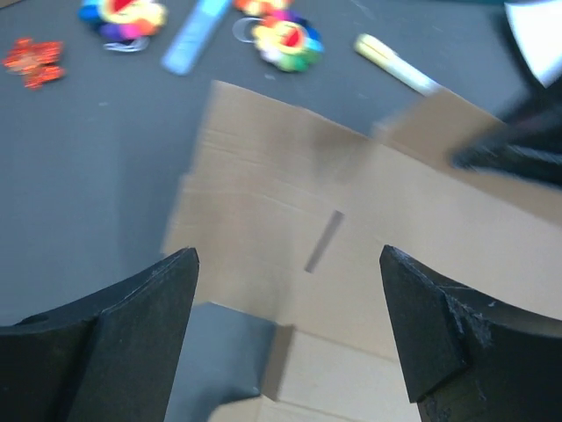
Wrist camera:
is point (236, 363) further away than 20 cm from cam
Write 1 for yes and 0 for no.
1
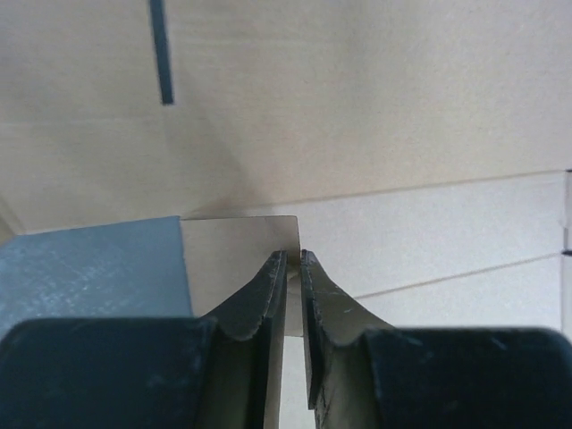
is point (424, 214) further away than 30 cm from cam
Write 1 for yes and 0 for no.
0
